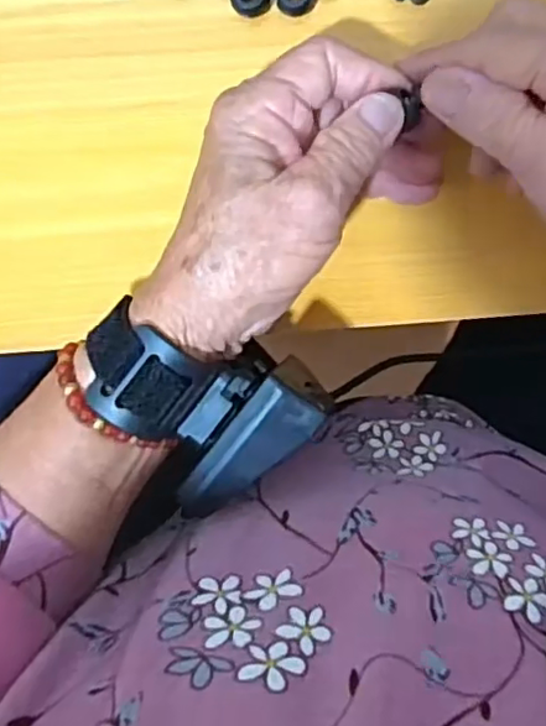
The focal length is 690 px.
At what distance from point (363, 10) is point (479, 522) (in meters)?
0.238

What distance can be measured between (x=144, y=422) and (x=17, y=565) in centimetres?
6.4

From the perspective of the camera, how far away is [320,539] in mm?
298

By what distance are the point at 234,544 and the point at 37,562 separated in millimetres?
73

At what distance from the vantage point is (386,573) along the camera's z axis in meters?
0.275

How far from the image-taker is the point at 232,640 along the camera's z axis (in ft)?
0.822

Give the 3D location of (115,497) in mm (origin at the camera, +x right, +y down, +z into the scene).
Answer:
(-60, 50, 290)

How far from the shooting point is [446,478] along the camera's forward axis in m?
0.350

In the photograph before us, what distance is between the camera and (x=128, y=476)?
290mm

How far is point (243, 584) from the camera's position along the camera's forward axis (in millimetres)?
276

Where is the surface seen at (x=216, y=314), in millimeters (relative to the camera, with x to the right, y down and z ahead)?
(-20, -19, 257)

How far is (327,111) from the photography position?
0.909 ft

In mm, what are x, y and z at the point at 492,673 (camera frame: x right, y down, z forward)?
(73, 99, 241)

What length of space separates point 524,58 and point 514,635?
0.668ft

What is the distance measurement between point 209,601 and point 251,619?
0.058ft

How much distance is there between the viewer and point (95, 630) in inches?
11.44

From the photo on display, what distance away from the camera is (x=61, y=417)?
0.263 metres

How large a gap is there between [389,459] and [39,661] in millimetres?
179
